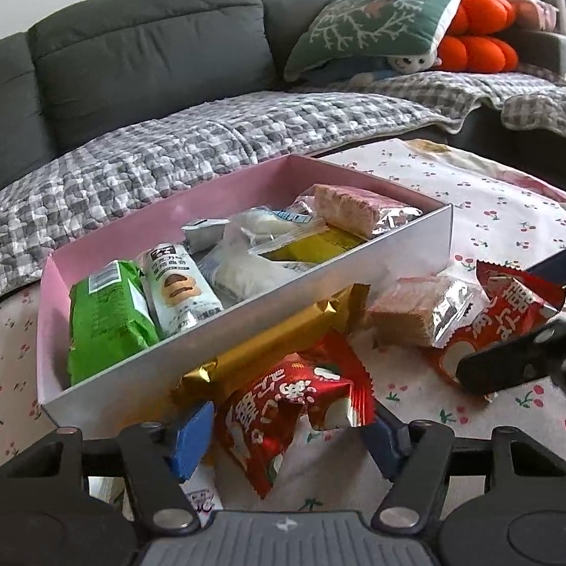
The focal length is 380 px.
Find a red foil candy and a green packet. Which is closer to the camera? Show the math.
Red foil candy: at (323, 381), depth ≈ 13.8 cm
Green packet: at (112, 326), depth ≈ 18.1 cm
Depths: 13.8 < 18.1
Closer: red foil candy
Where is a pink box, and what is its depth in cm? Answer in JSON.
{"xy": [132, 390], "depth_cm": 16.1}
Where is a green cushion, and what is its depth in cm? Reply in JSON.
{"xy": [401, 16], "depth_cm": 55.5}
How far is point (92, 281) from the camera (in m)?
0.220
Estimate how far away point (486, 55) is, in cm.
65.5
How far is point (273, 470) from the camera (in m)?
0.133
